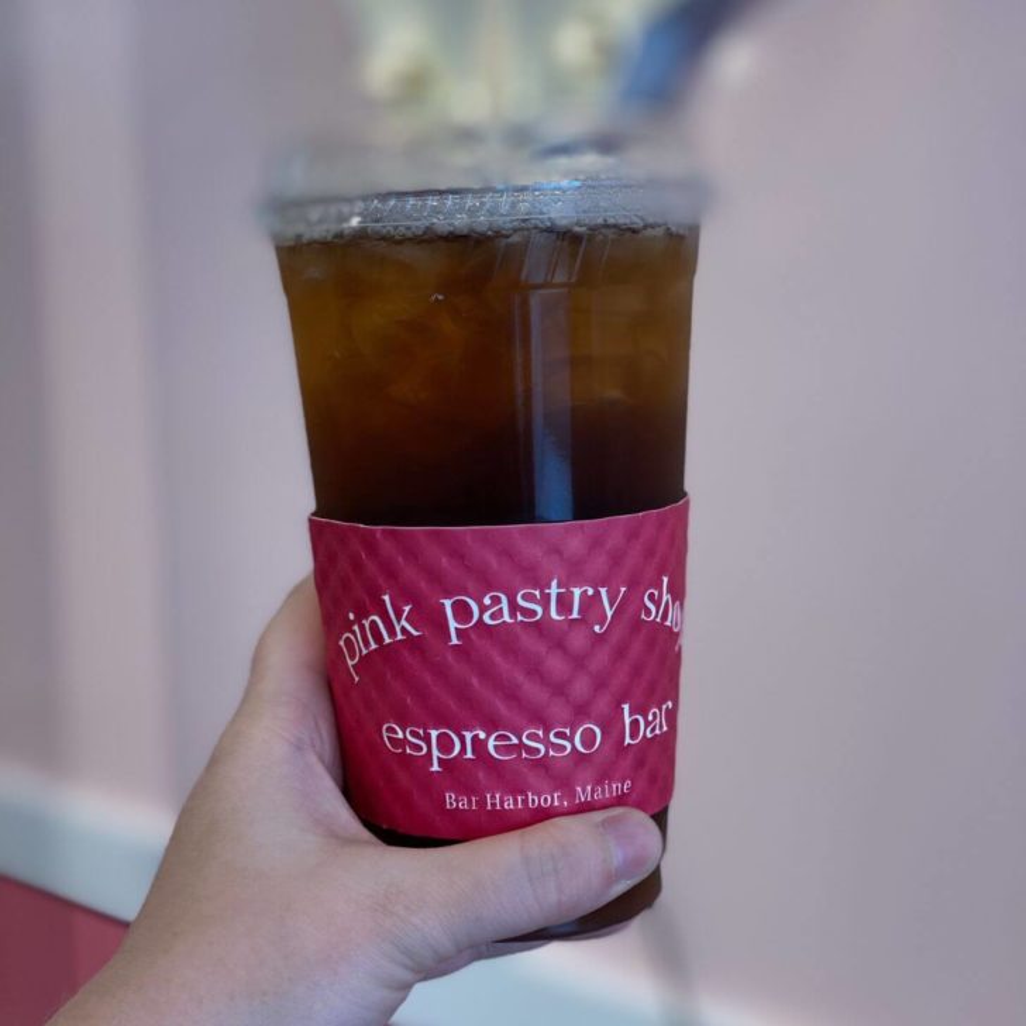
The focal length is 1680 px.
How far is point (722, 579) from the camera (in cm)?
52.8
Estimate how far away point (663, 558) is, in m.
0.41
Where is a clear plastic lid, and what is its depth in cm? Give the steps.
Position in the image: (471, 206)
Endpoints: (264, 206), (703, 198)
Apparent size = sqrt((703 - 264)^2 + (206 - 198)^2) = 439 px
Actual size ≈ 10.1 cm
Depth = focal length * actual size / apparent size = 1680 * 10.1 / 439 = 38.7 cm
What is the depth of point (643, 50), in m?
0.51
